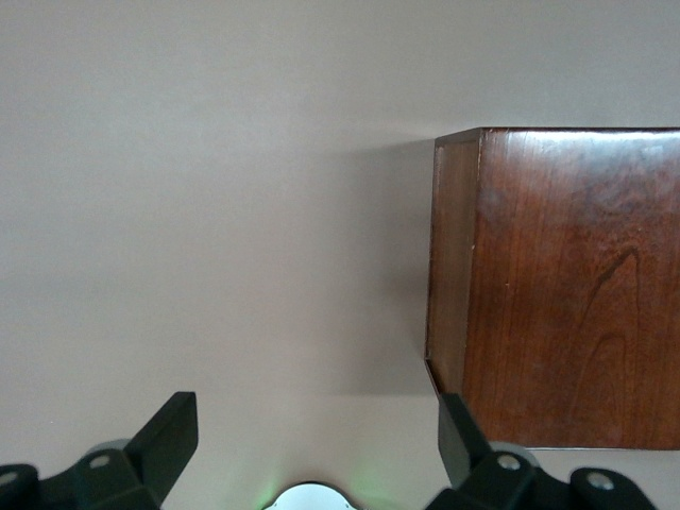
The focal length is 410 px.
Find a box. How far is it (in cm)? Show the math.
Position in the image: (562, 287)
Edges: (552, 446), (554, 129)
Size in pixels = sqrt((554 - 552)**2 + (446 - 129)**2) = 317 px
True size ~ 33.7 cm
Depth = focal length * true size / size in pixels = 410 * 33.7 / 317 = 43.6 cm
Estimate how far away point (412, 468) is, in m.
0.709
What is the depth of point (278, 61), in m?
0.564
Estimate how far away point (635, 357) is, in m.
0.428
